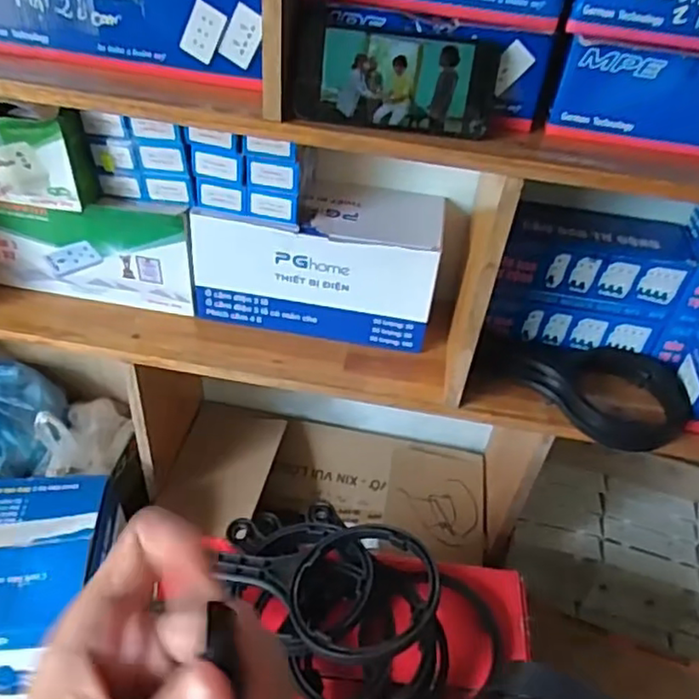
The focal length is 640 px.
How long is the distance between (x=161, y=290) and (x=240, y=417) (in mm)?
315

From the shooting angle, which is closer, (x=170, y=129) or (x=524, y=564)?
(x=170, y=129)

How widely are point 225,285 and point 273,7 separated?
1.122 feet

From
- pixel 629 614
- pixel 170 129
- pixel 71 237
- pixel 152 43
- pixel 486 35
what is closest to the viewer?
pixel 486 35

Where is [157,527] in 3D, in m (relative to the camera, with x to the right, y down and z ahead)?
(-0.067, 0.063, 0.226)

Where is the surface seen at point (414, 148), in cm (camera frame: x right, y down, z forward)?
(5.6, -17.3, 55.2)

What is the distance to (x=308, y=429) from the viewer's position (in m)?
1.04

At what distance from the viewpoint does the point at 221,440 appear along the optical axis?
1014mm

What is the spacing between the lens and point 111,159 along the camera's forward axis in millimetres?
710

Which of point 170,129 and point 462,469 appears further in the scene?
point 462,469

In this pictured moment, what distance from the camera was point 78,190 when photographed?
0.69 metres

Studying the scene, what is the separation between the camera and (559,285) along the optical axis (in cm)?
73.5

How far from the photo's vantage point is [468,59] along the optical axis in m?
0.53

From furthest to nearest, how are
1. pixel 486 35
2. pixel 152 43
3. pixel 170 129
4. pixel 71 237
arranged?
pixel 71 237
pixel 170 129
pixel 152 43
pixel 486 35

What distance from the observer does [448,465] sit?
3.308ft

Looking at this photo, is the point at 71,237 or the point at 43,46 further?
the point at 71,237

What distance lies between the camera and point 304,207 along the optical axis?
0.74 metres

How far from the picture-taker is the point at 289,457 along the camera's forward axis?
1029 mm

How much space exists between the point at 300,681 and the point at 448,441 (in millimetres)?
562

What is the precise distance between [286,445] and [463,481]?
28.4 centimetres

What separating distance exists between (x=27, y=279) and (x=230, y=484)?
15.65 inches

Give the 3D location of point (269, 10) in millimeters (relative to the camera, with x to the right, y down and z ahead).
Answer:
(-62, -262, 498)

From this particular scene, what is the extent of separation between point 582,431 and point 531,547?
329 millimetres
